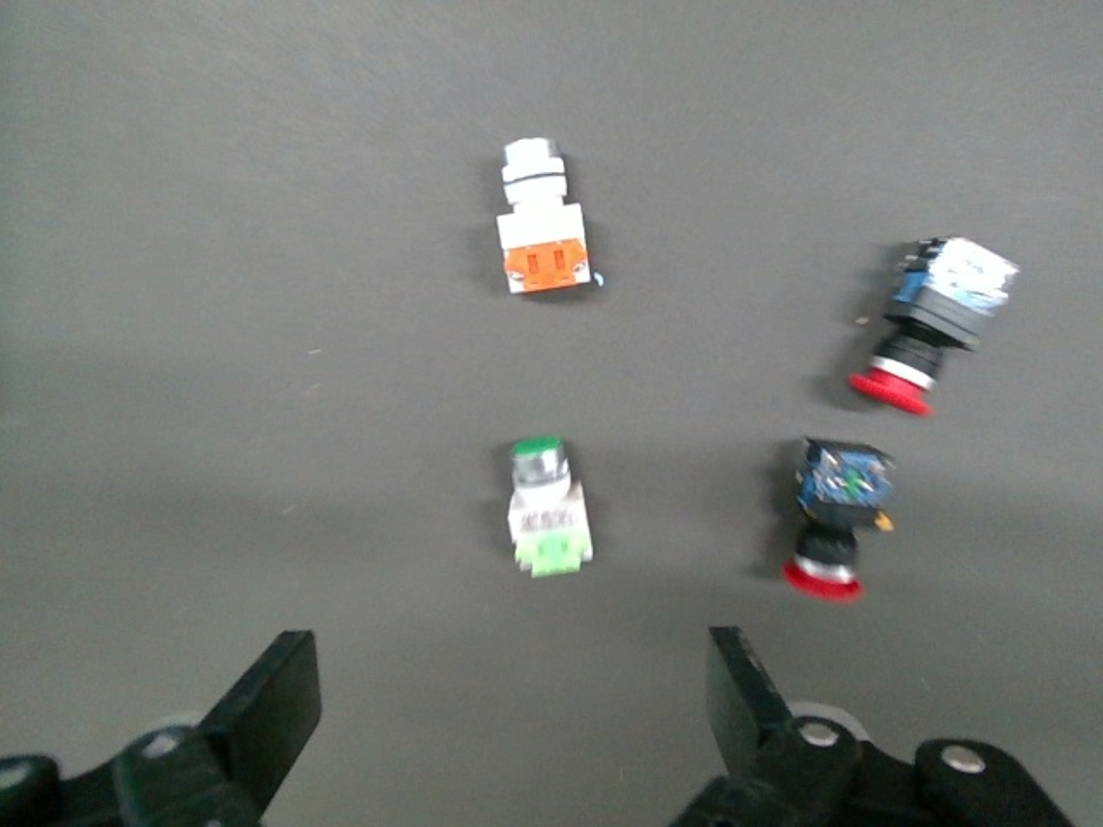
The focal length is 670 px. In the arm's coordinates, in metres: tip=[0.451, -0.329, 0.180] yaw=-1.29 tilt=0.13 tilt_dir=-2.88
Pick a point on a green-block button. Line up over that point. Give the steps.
Green-block button: pixel (547, 516)
Spot straight below the gripper: (536, 476)
Gap right in the image: about 0.005 m
Gap up in the image: about -0.018 m
Image right, in the arm's axes = (cos(yaw), sin(yaw)) = (cos(-1.29), sin(-1.29)) = (0.277, -0.961)
Image up, in the arm's axes = (-sin(yaw), cos(yaw)) = (0.961, 0.277)
Move = gap right * image right + gap up * image up = 0.005 * (0.277, -0.961) + (-0.018) * (0.961, 0.277) = (-0.016, -0.010) m
Goal = tip + move = (0.451, -0.329) + (-0.016, -0.010) = (0.435, -0.339) m
Length of the move = sqrt((-0.016)^2 + (-0.010)^2) = 0.019 m
Already lined up (within 0.02 m)? 0.019 < 0.02, so yes
